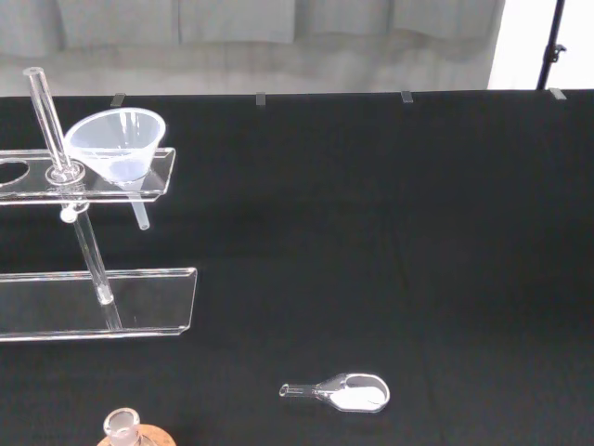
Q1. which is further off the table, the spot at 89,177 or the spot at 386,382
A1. It's the spot at 89,177.

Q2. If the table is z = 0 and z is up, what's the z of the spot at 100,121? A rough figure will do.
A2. Its height is 22 cm.

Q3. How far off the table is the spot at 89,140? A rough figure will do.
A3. It's 21 cm up.

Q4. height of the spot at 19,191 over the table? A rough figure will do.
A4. It's 18 cm up.

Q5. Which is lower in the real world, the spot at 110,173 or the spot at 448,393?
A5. It's the spot at 448,393.

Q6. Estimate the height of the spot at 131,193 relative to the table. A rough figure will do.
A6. Its height is 18 cm.

